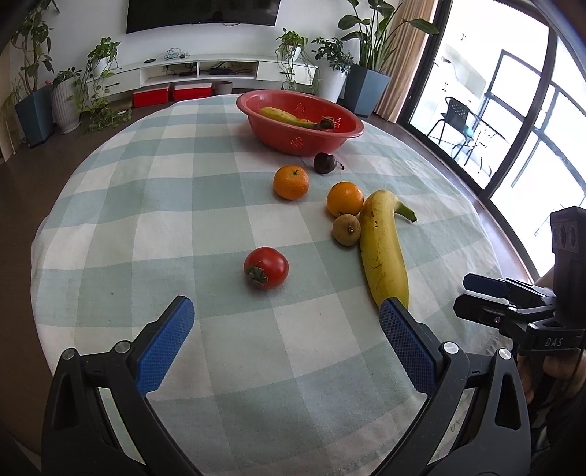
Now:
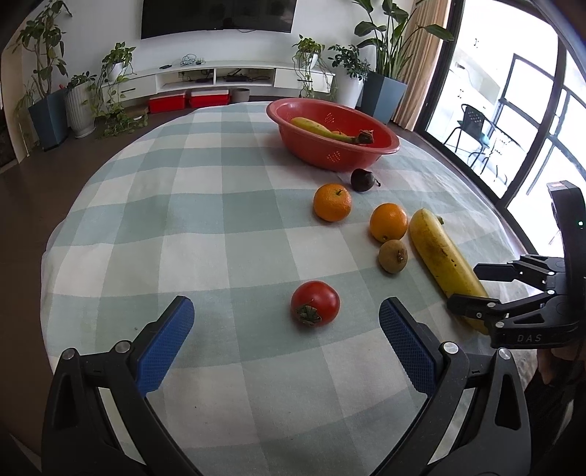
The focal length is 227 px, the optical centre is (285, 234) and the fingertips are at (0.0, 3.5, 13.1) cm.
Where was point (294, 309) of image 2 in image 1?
[246, 272]
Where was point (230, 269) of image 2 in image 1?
[194, 240]
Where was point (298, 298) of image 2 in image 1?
[249, 261]
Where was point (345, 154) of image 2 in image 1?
[307, 139]
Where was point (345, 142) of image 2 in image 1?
[307, 128]
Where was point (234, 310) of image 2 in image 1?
[195, 274]
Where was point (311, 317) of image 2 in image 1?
[259, 277]
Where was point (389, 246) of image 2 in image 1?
[341, 220]
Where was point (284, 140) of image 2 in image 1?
[253, 129]
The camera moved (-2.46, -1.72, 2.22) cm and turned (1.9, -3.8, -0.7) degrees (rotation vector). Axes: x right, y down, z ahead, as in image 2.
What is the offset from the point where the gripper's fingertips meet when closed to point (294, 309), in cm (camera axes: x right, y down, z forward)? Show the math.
Match in image 1: (246, 272)
Lens distortion: small
Without the rotation = (246, 272) rotated by (-1.9, 3.8, 0.7) degrees = (261, 279)
Parallax in x = 261 - 294 = -33 px
Pixels from centre = 261 - 285 = -24 px
Depth = (focal length × move right - pixels from centre × move ahead) / parallax = (227 × (-2.46) - (-24) × 2.22) / (-33) = (-558.42 - (-53.28)) / (-33) = -505.14 / (-33) = 15.3 cm
Right of the camera ≈ 0.7 cm
Down from the camera ≈ 5.3 cm
From the fingertips = (right, down, depth) - fingertips = (0.7, 5.3, 15.3) - (0.0, 3.5, 13.1) = (0.7, 1.8, 2.2) cm
If I closed now, would that point be between the fingertips? no
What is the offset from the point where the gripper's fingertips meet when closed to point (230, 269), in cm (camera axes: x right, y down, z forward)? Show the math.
Match in image 1: (194, 240)
Lens distortion: small
Without the rotation = (194, 240) rotated by (-1.9, 3.8, 0.7) degrees = (211, 246)
Parallax in y = 246 - 269 = -23 px
Pixels from centre = 246 - 234 = 12 px
Depth = (focal length × move down - pixels from centre × move ahead) / parallax = (227 × (-1.72) - 12 × 2.22) / (-23) = (-390.44 - 26.64) / (-23) = -417.08 / (-23) = 18.1 cm
Right of the camera ≈ -4.5 cm
Down from the camera ≈ 2.9 cm
From the fingertips = (right, down, depth) - fingertips = (-4.5, 2.9, 18.1) - (0.0, 3.5, 13.1) = (-4.5, -0.6, 5.0) cm
If I closed now, would that point be between the fingertips? no
